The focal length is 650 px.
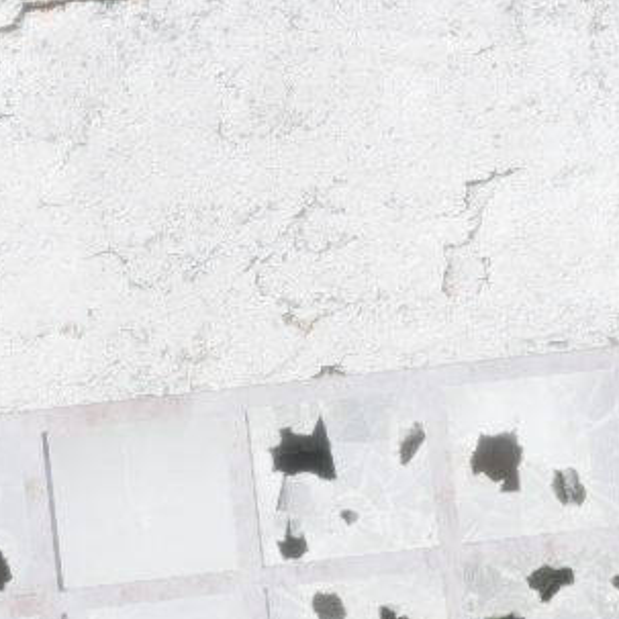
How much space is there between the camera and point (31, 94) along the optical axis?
15.3 feet

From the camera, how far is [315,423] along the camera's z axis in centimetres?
2281

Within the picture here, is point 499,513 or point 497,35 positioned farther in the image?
point 499,513

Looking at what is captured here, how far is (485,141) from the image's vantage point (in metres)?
4.11

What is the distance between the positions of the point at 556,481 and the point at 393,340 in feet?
24.4

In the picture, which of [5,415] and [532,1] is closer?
[532,1]

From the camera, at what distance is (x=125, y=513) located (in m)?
12.8

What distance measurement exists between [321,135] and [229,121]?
1.97 feet

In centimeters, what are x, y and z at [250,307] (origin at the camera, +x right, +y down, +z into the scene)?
(-34, -2, 440)

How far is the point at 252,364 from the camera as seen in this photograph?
4.40 metres

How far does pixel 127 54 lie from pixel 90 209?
1032 millimetres

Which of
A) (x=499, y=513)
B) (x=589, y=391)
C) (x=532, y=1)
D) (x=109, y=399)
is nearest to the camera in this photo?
(x=532, y=1)

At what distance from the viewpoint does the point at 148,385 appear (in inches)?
178

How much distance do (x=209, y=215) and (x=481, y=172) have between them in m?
1.78

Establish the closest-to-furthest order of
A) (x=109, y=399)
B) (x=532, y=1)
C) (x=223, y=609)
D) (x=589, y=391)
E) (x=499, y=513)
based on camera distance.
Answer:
(x=532, y=1), (x=109, y=399), (x=499, y=513), (x=223, y=609), (x=589, y=391)

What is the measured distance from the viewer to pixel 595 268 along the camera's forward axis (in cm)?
397

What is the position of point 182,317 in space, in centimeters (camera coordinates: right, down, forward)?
(-77, 5, 449)

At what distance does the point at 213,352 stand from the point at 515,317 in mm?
1971

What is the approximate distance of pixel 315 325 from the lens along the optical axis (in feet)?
14.2

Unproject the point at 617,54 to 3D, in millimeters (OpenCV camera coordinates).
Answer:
(2007, -1673, 3938)

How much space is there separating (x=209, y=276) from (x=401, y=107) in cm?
166

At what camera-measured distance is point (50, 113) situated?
4651 millimetres
